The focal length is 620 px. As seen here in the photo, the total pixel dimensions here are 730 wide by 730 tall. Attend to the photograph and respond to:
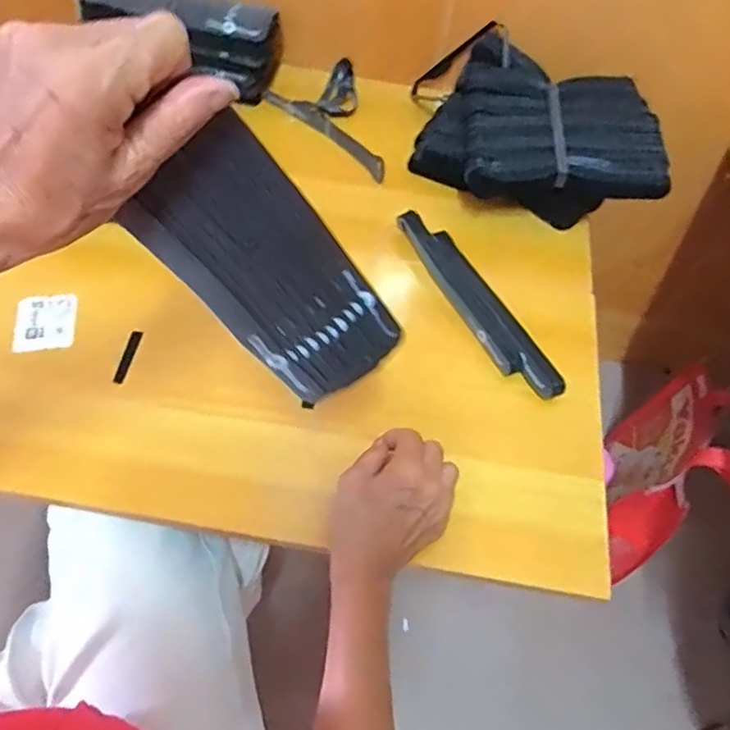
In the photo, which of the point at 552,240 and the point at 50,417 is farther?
the point at 552,240

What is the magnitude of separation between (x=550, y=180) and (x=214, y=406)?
39.4cm

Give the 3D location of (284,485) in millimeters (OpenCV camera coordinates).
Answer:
(-66, 98, 510)

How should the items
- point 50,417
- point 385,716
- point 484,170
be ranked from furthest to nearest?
point 484,170 > point 50,417 > point 385,716

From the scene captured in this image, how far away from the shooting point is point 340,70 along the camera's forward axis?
2.484 feet

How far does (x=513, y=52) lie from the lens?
706 millimetres

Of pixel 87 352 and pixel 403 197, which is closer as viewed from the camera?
pixel 87 352

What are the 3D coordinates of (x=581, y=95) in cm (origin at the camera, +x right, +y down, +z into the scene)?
(23.6, -29.3, 67.8)

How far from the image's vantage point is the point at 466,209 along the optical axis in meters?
0.669

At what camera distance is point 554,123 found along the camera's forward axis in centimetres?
64.6

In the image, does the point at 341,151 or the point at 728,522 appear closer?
the point at 341,151

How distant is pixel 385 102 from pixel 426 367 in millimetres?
383

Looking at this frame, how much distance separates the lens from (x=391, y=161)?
0.712 metres

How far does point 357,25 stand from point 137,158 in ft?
2.005

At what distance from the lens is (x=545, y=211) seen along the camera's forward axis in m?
0.651

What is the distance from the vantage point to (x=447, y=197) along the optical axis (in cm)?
68.1

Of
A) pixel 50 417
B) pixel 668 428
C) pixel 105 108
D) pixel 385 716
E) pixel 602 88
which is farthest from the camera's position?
pixel 668 428

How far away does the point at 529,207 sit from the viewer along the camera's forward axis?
0.658 m

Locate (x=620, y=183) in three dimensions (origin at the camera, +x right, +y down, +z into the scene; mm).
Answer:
(252, -179, 615)

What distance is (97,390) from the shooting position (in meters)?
0.522

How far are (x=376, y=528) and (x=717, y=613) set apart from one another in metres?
0.795

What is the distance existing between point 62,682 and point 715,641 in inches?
36.13
